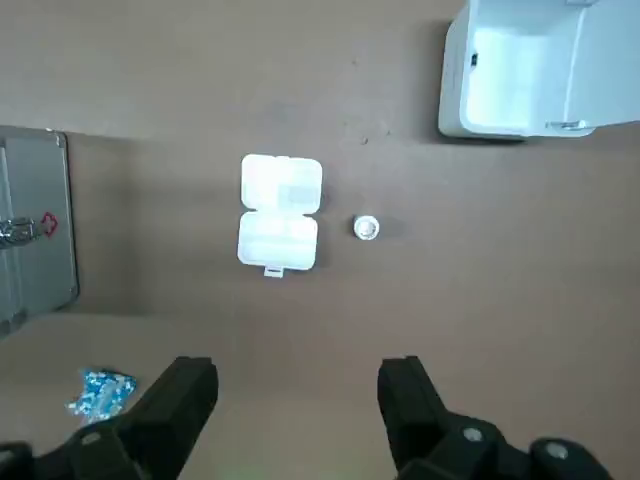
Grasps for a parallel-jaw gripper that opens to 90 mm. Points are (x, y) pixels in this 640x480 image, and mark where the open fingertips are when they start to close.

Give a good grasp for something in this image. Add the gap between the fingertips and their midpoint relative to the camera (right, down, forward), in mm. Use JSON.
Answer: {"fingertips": [[348, 232], [383, 217]], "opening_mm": 52, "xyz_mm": [59, -27, 538]}

